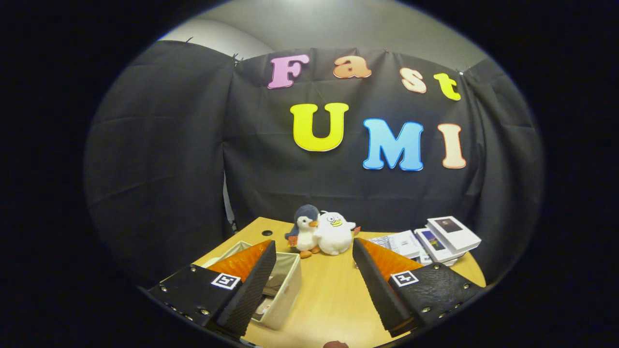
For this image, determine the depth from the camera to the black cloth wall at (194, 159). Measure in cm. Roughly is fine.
The depth is 70 centimeters.

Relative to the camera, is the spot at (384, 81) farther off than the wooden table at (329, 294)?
Yes

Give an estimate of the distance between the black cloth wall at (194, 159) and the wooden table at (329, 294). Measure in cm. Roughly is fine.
Best guess: 96 centimeters.

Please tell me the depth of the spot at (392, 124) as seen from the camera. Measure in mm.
Around 740 millimeters.

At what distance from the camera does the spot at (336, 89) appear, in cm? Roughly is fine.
I'd estimate 77 centimeters.

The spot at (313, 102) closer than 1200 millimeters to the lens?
Yes

